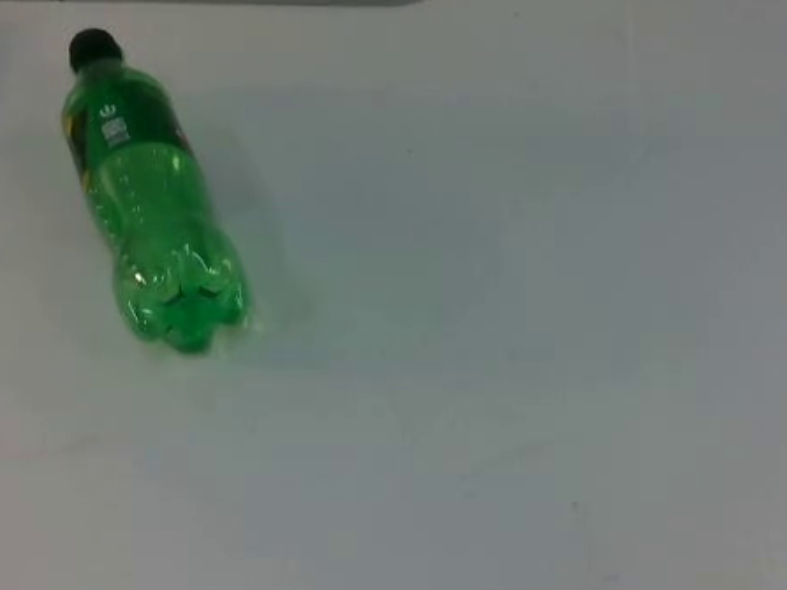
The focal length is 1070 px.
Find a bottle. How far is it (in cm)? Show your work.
Pixel: (180, 277)
Endpoints: (91, 212), (198, 166)
Apparent span = √((198 − 91)² + (212 − 166)²) = 116 px
Actual span ≈ 5.8 cm
Distance from the camera = focal length × actual span / apparent span = 1070 × 5.8 / 116 = 53.5 cm
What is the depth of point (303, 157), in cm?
62.5
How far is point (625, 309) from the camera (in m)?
0.539
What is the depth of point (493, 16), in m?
0.711
